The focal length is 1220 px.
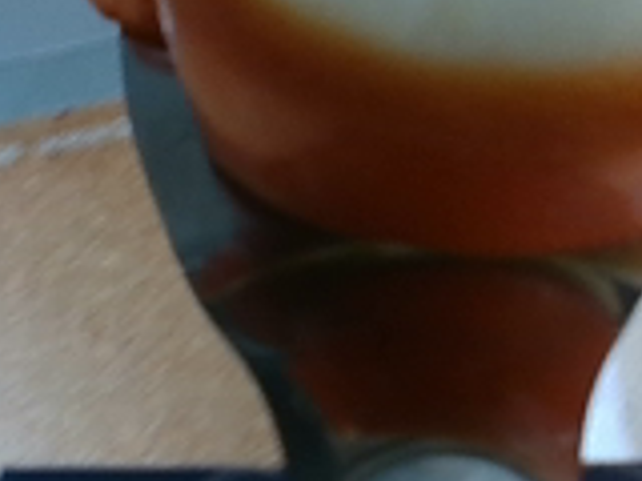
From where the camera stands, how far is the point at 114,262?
27.5cm

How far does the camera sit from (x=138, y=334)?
273 millimetres

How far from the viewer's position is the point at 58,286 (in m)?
0.27

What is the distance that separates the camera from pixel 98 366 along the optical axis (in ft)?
0.89

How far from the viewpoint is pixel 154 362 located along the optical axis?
273 mm

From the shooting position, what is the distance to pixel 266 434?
0.27 metres

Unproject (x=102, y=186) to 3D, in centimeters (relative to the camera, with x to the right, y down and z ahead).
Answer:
(-4.9, -1.2, 27.7)

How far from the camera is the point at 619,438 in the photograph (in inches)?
10.88

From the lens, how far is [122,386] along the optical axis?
27.2 centimetres

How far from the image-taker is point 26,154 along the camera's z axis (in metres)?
0.28

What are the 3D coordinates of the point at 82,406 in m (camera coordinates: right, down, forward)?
(-0.053, 0.037, 0.271)
